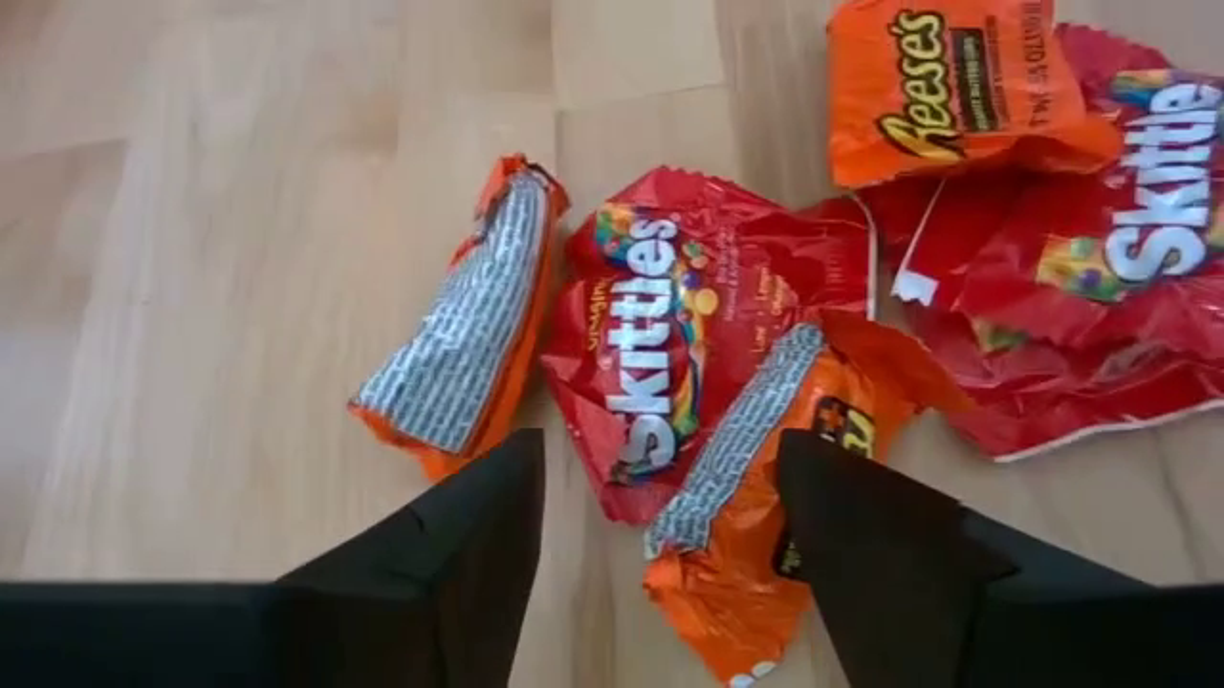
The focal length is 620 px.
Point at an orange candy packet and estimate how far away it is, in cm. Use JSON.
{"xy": [959, 96], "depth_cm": 13.1}
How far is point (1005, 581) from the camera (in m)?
0.058
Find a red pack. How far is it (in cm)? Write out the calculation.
Pixel: (702, 268)
Edges: (592, 216), (748, 377)
Apparent size = sqrt((748 - 592)**2 + (377 - 216)**2) = 224 px
True size ~ 5.0 cm
Depth = focal length * true size / apparent size = 620 * 5.0 / 224 = 13.8 cm
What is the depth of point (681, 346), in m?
0.127
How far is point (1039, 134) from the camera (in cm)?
11.9
